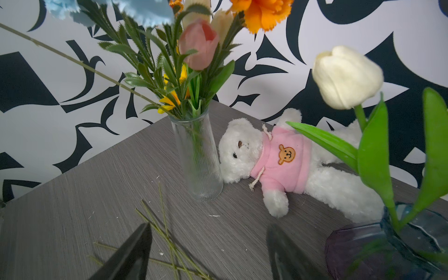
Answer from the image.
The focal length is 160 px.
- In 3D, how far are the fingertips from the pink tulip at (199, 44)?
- 13.8 centimeters.
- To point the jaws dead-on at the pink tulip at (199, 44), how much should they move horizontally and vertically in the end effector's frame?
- 1.6 centimeters left / 9.7 centimeters up.
